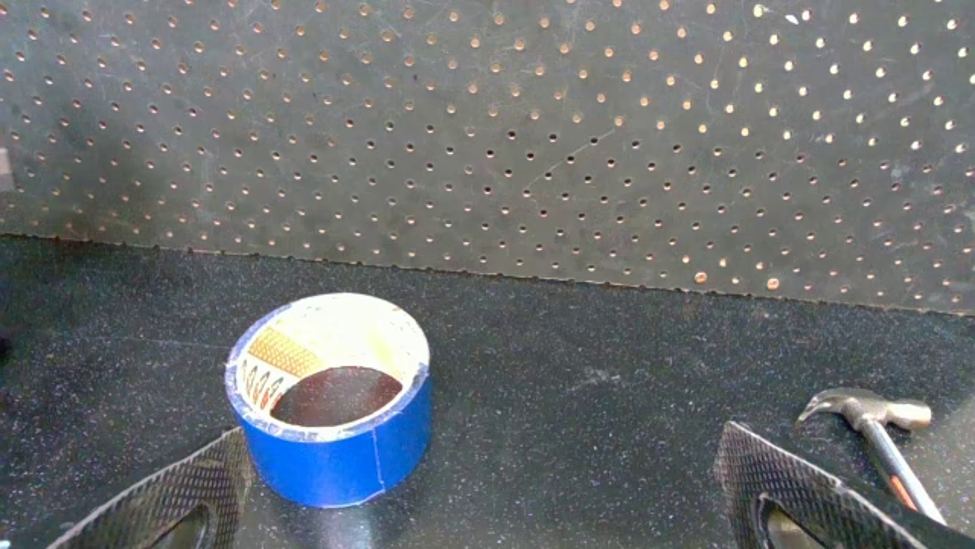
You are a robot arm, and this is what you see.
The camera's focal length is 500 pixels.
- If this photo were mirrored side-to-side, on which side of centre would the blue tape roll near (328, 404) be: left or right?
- right
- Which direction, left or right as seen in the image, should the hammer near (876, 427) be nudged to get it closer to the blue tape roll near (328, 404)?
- left
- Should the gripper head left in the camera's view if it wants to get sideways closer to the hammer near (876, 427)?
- no
